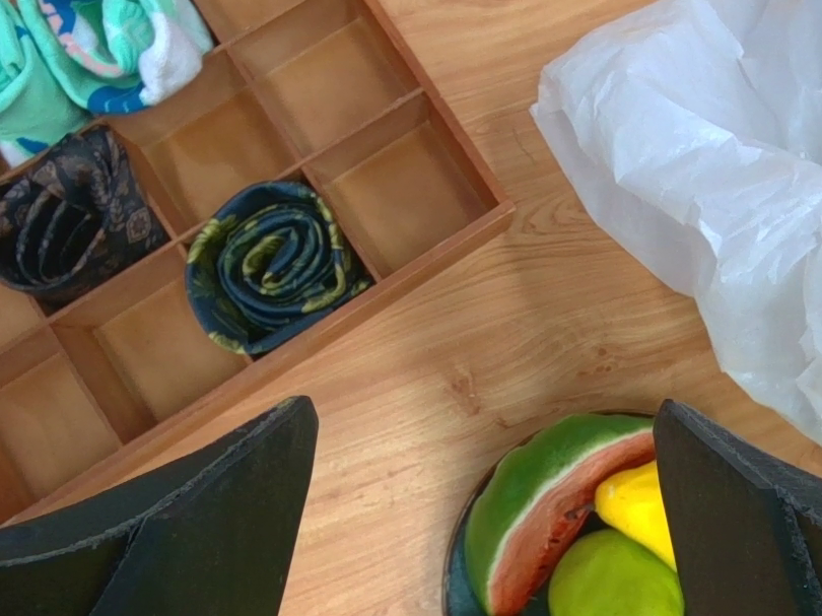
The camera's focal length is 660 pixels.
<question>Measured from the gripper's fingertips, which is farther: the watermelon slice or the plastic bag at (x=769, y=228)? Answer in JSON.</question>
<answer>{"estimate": "watermelon slice"}</answer>
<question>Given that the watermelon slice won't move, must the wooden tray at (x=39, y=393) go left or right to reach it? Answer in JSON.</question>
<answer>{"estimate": "right"}</answer>
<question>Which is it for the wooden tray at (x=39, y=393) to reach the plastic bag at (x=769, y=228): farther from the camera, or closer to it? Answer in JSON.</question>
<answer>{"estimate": "closer"}</answer>
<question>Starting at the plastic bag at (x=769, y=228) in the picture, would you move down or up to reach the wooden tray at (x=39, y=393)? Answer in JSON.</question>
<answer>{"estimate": "down"}</answer>
